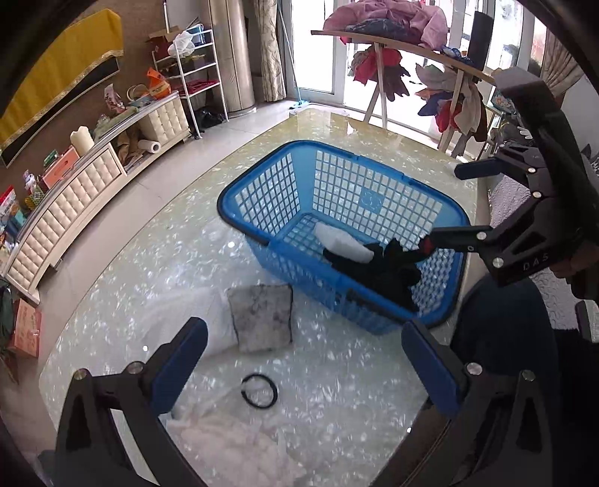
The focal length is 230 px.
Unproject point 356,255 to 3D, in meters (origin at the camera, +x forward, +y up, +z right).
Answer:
(0.273, -0.005, 0.065)

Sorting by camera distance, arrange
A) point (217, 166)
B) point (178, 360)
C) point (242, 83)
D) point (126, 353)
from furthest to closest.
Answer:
point (242, 83) → point (217, 166) → point (126, 353) → point (178, 360)

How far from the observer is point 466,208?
413 mm

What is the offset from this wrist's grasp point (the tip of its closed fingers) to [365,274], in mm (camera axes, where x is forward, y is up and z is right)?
(142, 7, 78)

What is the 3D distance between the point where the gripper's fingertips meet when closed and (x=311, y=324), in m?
0.174

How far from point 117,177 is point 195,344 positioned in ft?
5.166

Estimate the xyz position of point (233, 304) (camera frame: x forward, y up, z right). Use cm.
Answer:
(30.0, -7.3, -9.4)

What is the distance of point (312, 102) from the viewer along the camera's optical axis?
1731 mm

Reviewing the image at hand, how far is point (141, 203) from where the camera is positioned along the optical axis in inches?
42.34

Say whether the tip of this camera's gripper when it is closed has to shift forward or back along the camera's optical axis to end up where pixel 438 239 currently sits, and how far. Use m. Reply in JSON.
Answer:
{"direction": "forward", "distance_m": 0.028}

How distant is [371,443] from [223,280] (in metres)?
0.311

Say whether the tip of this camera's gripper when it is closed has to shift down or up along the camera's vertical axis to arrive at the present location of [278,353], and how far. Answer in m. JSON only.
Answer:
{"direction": "down", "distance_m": 0.096}

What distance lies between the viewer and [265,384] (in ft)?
0.816

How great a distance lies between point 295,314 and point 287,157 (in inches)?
8.59

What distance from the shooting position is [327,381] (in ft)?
0.821

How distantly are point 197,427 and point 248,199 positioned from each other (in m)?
0.308

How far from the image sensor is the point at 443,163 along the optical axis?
513mm

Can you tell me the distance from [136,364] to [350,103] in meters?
2.092

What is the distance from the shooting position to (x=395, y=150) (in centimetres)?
53.5

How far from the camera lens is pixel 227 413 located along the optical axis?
8.85 inches

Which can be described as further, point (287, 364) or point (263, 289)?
point (263, 289)

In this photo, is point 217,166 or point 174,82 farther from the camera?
point 174,82

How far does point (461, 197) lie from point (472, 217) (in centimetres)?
6.2

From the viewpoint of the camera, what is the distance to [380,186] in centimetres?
29.2

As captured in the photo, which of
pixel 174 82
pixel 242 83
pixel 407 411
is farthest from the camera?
pixel 242 83

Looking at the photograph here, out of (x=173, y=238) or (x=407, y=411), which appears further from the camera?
(x=173, y=238)

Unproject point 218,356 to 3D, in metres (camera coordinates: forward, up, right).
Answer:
(0.268, -0.140, -0.112)
